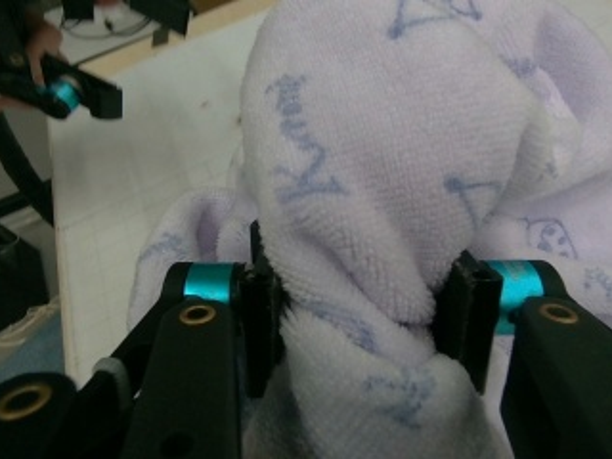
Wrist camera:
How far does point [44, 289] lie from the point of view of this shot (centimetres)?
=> 111.2 cm.
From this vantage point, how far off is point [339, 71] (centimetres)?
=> I'd say 8.5 cm.
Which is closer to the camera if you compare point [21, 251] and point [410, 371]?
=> Point [410, 371] is nearer.
